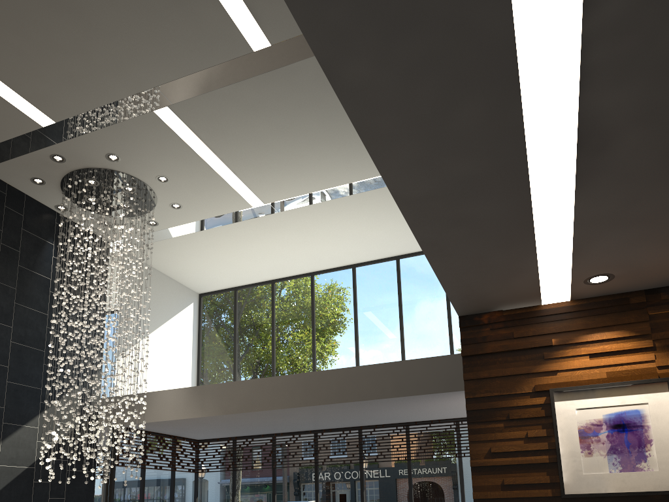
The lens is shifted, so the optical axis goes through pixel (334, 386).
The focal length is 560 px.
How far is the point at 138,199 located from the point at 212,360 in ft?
13.0

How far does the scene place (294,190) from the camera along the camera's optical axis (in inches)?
325

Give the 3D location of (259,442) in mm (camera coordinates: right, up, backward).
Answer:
(-1440, -1076, -10749)

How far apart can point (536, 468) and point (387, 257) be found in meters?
7.21

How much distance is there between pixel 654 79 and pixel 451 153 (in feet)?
2.46

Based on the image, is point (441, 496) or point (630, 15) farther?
point (441, 496)

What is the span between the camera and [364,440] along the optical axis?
9.97 meters

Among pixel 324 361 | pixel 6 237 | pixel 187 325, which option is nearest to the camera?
pixel 6 237

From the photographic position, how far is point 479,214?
2.88m

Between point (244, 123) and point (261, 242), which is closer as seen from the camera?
point (244, 123)

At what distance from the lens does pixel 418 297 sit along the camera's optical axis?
10.2 meters

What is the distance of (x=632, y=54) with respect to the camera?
188 cm

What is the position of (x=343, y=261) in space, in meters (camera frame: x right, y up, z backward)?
(0.18, 2.36, -10.67)

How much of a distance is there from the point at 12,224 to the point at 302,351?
515 centimetres

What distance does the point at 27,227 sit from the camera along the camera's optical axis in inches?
319

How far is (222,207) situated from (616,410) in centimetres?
670

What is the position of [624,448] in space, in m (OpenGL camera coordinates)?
(1.95, -0.41, -3.79)

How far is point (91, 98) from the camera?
6.32m

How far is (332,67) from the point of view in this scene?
189 cm

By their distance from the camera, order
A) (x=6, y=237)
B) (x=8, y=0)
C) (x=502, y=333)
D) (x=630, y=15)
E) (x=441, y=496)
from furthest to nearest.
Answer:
1. (x=441, y=496)
2. (x=6, y=237)
3. (x=8, y=0)
4. (x=502, y=333)
5. (x=630, y=15)

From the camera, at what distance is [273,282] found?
1138 centimetres

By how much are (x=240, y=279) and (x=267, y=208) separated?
283cm
